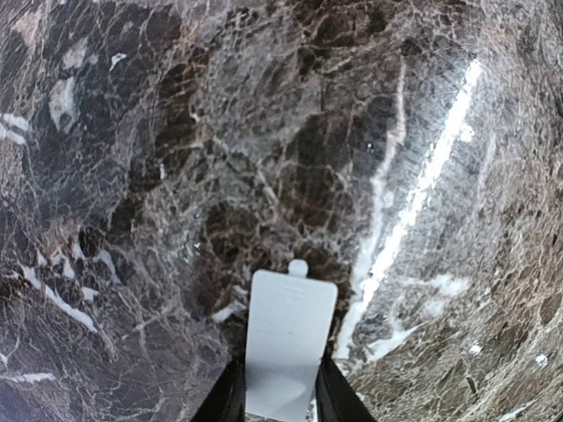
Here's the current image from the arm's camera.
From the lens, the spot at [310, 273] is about 8.4 cm away.
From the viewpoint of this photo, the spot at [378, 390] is 9.7 cm away.
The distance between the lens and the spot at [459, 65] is 6.7 cm.
